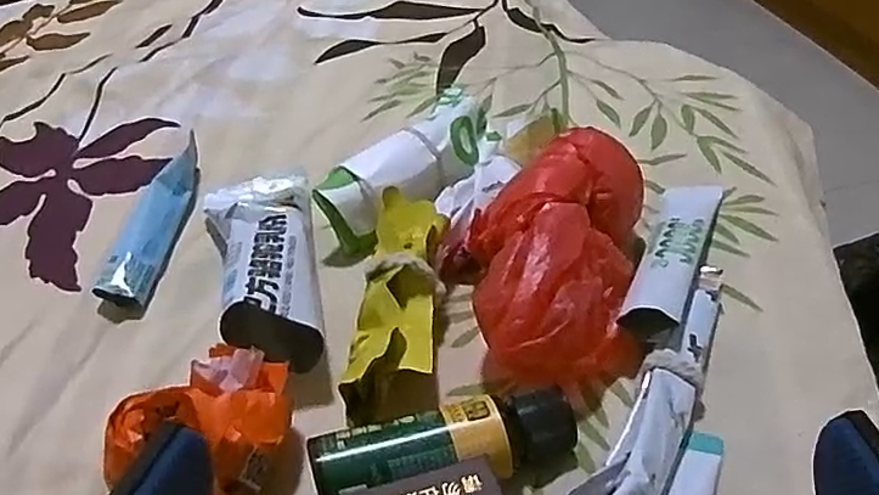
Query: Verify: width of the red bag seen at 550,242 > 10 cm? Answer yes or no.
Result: no
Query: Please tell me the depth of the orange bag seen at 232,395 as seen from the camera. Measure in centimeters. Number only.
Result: 18.5
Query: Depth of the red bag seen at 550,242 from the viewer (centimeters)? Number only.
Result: 21.6
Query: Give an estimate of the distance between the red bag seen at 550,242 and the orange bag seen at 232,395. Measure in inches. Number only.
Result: 3.9
